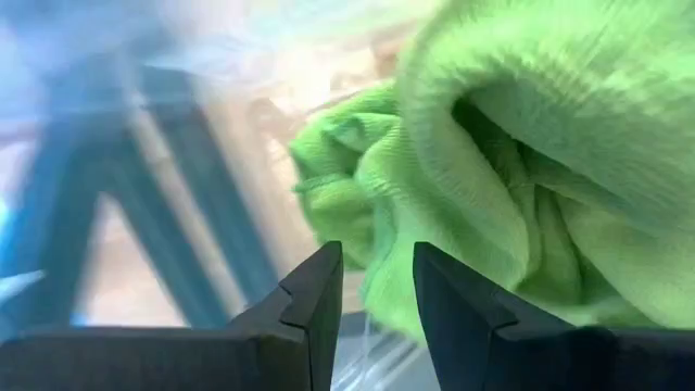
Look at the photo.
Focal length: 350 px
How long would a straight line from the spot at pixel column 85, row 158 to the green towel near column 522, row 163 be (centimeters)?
Around 26.8 centimeters.
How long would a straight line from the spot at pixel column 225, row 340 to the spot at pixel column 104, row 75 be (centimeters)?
Around 23.9 centimeters.
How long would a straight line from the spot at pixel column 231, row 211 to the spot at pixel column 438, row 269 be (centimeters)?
Around 17.9 centimeters.
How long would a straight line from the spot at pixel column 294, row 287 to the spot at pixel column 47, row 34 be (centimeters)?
Around 24.2 centimeters.
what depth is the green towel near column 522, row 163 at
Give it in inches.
Around 5.1 inches.
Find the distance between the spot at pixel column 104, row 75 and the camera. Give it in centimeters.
Around 21.0 centimeters.
